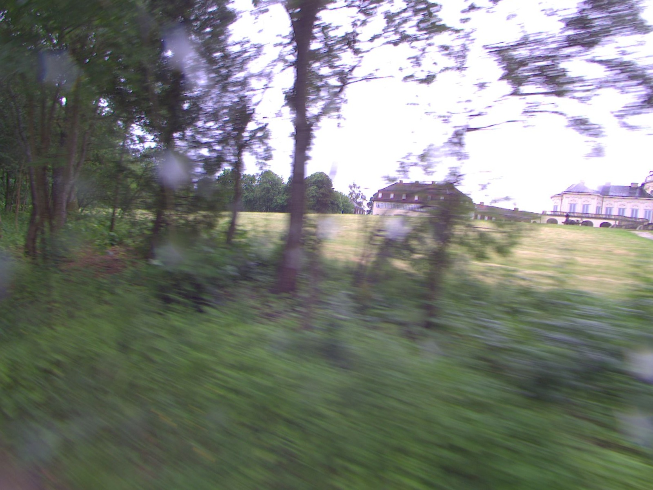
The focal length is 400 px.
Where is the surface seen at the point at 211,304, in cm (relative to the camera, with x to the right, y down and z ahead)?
(-130, 65, 466)

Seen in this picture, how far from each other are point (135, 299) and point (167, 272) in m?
1.03

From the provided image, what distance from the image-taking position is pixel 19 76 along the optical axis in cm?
430

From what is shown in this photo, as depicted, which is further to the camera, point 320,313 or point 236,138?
point 236,138

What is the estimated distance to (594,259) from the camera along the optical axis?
14.2 m

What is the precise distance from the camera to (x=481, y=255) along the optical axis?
734 centimetres

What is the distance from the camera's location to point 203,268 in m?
4.75

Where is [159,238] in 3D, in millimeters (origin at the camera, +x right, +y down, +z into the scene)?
(-3354, -129, 8417)

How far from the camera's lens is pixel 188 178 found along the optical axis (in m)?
7.93

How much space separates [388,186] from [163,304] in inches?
162

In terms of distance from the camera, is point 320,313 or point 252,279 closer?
point 320,313

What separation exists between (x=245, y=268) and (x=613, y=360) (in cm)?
520

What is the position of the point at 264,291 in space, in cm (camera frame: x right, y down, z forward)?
(-96, 70, 634)

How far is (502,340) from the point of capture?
3811 mm

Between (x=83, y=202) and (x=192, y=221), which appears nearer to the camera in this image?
(x=192, y=221)

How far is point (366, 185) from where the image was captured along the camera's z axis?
6029mm

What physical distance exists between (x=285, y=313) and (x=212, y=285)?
3.27 ft

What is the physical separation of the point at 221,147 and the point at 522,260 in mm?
9886

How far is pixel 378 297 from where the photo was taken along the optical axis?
17.9ft

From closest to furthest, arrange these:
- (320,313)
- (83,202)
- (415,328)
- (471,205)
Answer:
(415,328), (320,313), (471,205), (83,202)

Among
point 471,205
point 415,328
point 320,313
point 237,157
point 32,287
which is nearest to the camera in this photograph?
point 415,328

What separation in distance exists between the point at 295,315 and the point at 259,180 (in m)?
4.19

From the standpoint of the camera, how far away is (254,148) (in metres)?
8.30
